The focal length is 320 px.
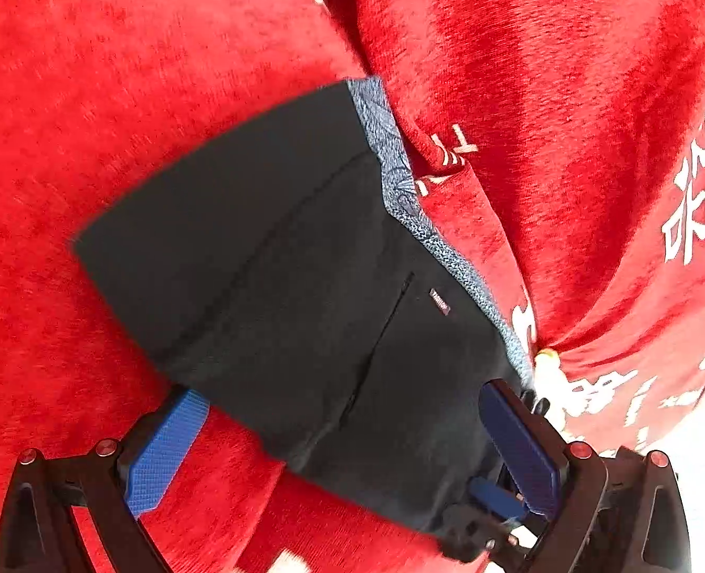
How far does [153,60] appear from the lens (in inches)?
3.38

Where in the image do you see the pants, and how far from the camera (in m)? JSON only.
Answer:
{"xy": [449, 347], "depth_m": 0.189}

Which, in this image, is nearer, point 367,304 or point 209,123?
point 209,123

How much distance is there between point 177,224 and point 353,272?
0.081 m

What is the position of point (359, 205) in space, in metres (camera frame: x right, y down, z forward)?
(0.004, -0.039, 0.155)

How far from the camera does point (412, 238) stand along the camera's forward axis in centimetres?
18.9

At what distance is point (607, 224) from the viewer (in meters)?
0.267

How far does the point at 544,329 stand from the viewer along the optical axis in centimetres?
42.0

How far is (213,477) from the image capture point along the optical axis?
0.331ft

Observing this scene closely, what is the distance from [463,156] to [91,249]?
1.010ft

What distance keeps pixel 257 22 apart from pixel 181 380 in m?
0.176

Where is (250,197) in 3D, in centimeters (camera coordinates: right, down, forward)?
(-3.8, -3.3, 11.4)

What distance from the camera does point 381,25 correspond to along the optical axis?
0.179m

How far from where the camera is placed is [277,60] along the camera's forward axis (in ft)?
0.445

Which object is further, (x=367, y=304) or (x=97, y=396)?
(x=367, y=304)

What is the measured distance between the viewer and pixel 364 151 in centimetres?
16.2

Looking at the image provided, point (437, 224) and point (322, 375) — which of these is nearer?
point (322, 375)

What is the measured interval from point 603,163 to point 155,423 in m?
0.378
